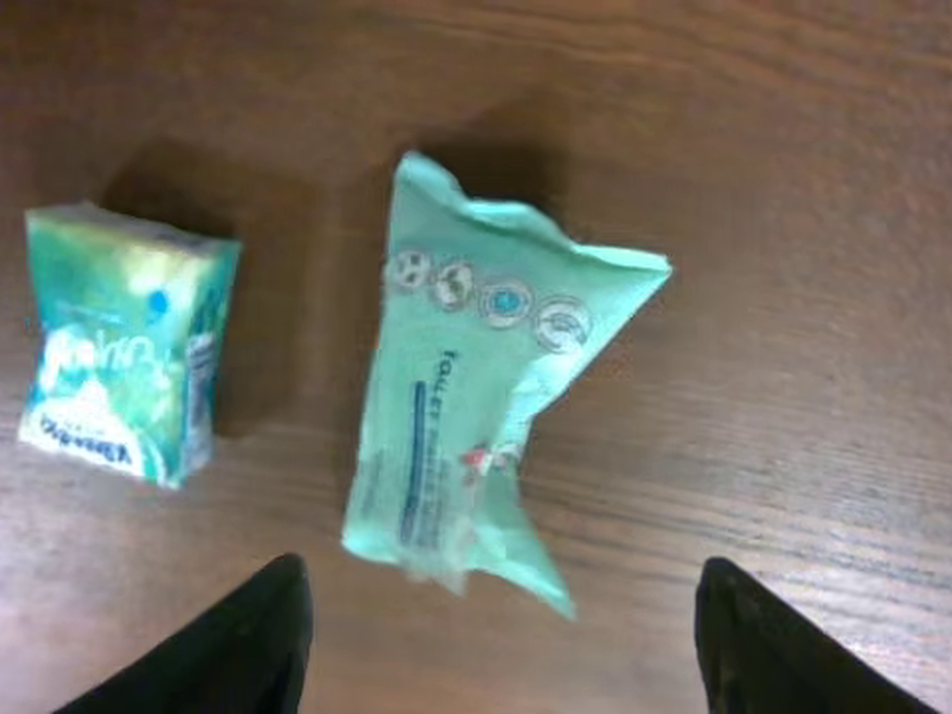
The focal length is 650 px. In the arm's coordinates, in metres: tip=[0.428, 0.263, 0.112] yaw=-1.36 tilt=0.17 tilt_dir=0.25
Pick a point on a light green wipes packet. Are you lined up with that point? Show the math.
Light green wipes packet: pixel (476, 397)
Where the gripper would land: (503, 406)
Error right in the picture ≈ -0.007 m
Error up in the picture ≈ 0.002 m
Picture right, in the arm's axes = (cos(yaw), sin(yaw)) = (cos(-1.36), sin(-1.36)) = (0.209, -0.978)
Picture up, in the arm's axes = (-sin(yaw), cos(yaw)) = (0.978, 0.209)
Move = error right × picture right + error up × picture up = -0.007 × (0.209, -0.978) + 0.002 × (0.978, 0.209) = (0.000, 0.007) m
Goal = tip + move = (0.428, 0.263) + (0.000, 0.007) = (0.428, 0.270) m
Length of the move = √(0.000² + 0.007²) = 0.007 m
Lined up (within 0.02 m)? 0.007 < 0.02, so yes
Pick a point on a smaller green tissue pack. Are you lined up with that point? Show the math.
Smaller green tissue pack: pixel (125, 344)
Where the gripper would land: (503, 406)
Error right in the picture ≈ -0.105 m
Error up in the picture ≈ 0.014 m
Picture right, in the arm's axes = (cos(yaw), sin(yaw)) = (cos(-1.36), sin(-1.36)) = (0.209, -0.978)
Picture up, in the arm's axes = (-sin(yaw), cos(yaw)) = (0.978, 0.209)
Move = error right × picture right + error up × picture up = -0.105 × (0.209, -0.978) + 0.014 × (0.978, 0.209) = (-0.008, 0.106) m
Goal = tip + move = (0.428, 0.263) + (-0.008, 0.106) = (0.420, 0.369) m
Length of the move = √((-0.008)² + 0.106²) = 0.106 m
Lined up (within 0.02 m)? 0.106 ≥ 0.02, so no
